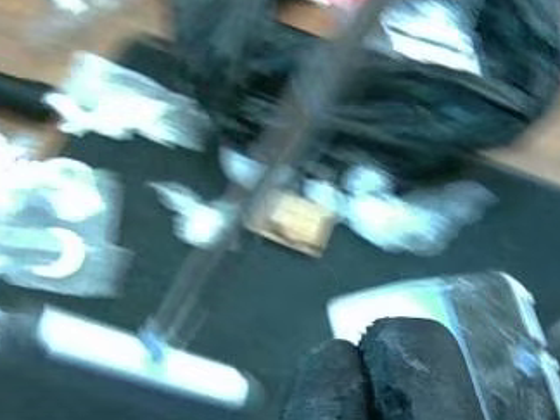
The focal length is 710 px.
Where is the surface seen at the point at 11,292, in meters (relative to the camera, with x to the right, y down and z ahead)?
(-0.314, 0.098, 0.840)

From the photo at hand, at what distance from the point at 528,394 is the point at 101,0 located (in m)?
0.81

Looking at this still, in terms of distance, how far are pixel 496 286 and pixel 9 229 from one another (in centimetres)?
59.7

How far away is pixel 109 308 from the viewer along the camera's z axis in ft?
2.76

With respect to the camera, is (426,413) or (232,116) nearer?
(426,413)

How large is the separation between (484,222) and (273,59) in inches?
14.57

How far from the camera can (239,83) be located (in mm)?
850

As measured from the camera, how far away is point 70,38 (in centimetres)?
104.7

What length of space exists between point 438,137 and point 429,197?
0.10 meters

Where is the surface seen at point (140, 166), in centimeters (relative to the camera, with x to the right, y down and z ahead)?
(-18.1, -5.6, 94.2)

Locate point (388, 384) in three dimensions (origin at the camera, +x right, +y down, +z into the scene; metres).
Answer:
(0.012, 0.019, 0.076)

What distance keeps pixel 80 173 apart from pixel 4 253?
13.7 centimetres

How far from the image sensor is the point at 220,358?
2.710ft

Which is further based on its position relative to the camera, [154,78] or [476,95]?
[154,78]

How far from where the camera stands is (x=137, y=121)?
0.97 m

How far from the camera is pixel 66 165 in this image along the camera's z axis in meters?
0.93

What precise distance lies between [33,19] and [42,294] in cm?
41.7

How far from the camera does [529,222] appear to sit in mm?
972

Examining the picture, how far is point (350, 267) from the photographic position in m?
0.90

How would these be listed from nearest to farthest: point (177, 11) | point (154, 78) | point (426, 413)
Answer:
point (426, 413)
point (177, 11)
point (154, 78)

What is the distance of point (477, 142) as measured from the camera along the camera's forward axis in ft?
2.85

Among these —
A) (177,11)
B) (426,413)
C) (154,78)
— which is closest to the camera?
(426,413)
